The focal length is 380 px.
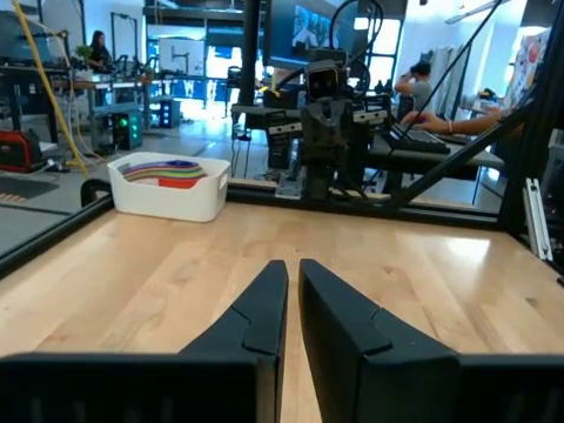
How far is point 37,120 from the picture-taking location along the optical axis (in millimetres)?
4374

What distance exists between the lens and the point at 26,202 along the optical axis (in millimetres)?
2816

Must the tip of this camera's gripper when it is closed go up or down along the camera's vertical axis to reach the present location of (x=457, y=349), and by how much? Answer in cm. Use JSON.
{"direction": "down", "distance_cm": 11.7}

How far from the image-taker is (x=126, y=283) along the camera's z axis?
44.0cm

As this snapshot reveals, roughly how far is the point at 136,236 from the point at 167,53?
4.911 metres

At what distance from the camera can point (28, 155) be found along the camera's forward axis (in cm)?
346.6

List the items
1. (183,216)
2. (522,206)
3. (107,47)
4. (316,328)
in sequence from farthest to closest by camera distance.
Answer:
(107,47) → (522,206) → (183,216) → (316,328)

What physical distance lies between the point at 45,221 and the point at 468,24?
14.819ft

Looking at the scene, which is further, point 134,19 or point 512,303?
point 134,19

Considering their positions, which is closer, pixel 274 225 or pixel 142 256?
pixel 142 256

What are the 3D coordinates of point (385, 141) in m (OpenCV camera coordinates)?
(0.301, -0.204, 1.134)

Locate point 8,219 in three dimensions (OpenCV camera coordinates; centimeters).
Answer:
(-189.5, 5.3, 250.5)

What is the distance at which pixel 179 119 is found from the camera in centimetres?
504.8

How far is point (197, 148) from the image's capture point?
4.337 meters

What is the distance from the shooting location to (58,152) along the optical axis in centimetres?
401.1

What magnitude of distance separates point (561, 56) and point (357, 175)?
1.814 ft

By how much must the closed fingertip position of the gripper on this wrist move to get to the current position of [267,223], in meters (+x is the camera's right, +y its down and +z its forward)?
(-0.030, 0.002, 0.557)

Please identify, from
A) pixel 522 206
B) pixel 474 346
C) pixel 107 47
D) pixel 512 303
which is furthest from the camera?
pixel 107 47

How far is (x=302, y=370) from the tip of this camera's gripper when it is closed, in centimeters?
25.6

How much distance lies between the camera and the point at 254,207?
743 mm

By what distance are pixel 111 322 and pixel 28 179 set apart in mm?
3721

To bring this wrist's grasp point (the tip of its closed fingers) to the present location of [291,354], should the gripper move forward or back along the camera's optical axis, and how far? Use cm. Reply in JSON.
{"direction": "forward", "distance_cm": 24.4}

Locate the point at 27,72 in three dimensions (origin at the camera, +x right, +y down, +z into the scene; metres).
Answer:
(-2.547, -1.395, 3.635)

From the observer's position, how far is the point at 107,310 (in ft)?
1.269

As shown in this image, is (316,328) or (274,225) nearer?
(316,328)

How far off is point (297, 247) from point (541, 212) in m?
0.422

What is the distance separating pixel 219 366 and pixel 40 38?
4.971m
